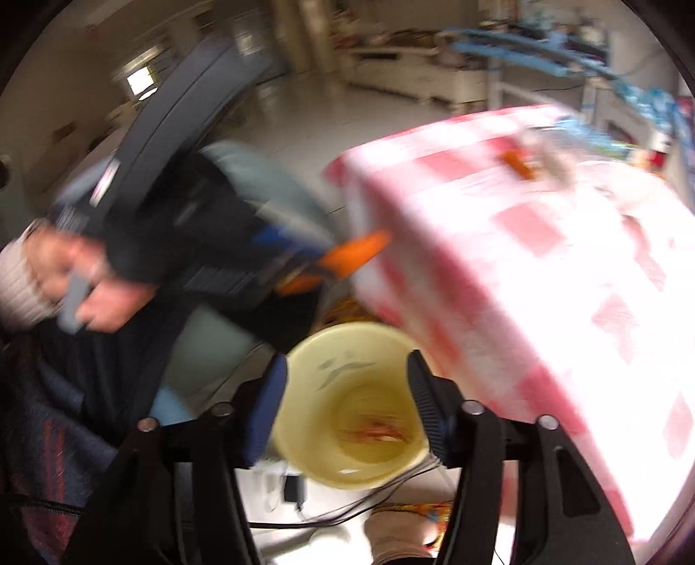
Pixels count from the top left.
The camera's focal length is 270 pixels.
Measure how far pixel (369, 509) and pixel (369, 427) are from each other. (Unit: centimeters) 17.9 centimeters
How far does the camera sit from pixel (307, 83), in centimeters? 256.1 centimeters
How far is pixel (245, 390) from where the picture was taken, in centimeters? 9.0 centimeters
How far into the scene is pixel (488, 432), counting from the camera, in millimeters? 60 millimeters
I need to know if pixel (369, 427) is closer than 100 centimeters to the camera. yes
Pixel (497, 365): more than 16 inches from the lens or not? no
